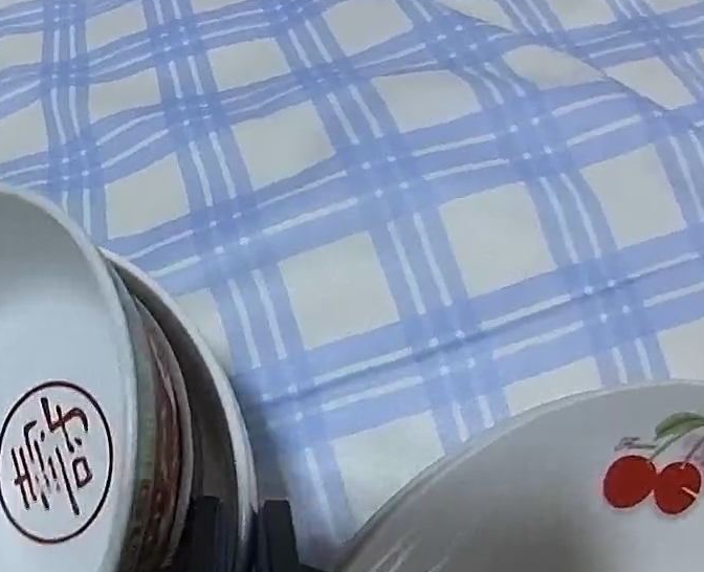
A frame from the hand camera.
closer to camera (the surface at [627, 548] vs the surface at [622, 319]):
the surface at [627, 548]
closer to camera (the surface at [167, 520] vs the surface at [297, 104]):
the surface at [167, 520]
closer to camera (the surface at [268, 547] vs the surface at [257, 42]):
the surface at [268, 547]
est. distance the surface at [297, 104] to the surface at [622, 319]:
127 millimeters
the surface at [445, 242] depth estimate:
191 millimeters
